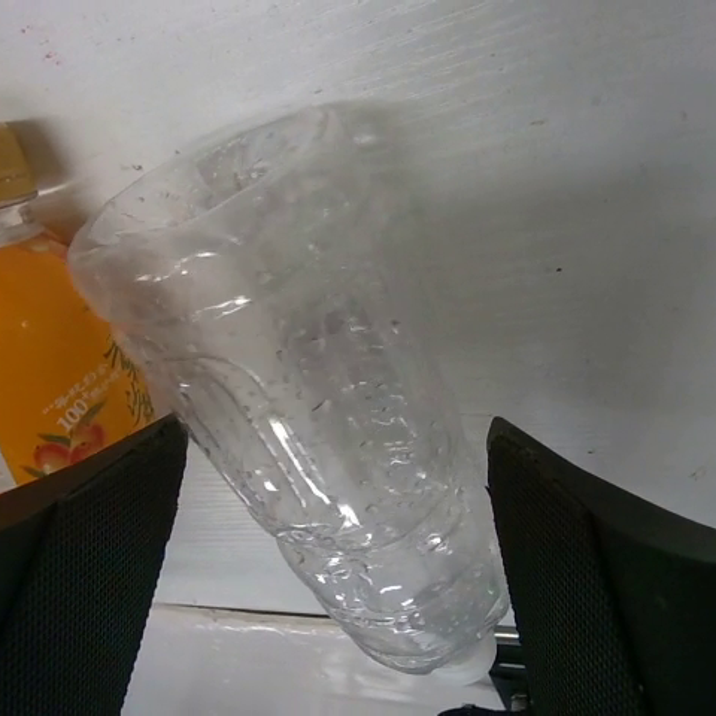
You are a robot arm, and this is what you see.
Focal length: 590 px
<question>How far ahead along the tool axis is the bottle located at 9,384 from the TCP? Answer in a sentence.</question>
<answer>The forward offset of the bottle located at 9,384 from the gripper's fingertips along the tool axis is 0.5 cm.</answer>
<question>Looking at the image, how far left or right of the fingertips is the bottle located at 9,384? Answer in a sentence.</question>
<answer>For the fingers to line up with the bottle located at 9,384, the hand should shift 8.0 cm left.</answer>
